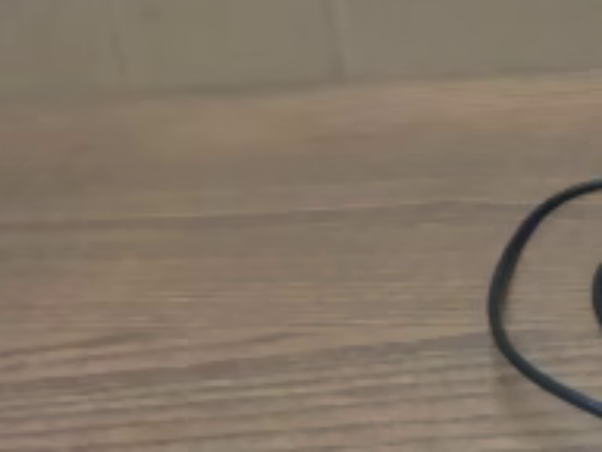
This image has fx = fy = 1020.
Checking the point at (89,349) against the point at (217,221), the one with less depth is the point at (89,349).
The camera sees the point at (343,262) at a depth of 479 mm.
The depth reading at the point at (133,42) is 688 mm.
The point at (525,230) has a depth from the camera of 469 mm.
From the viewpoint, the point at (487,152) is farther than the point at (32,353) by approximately 80 mm.
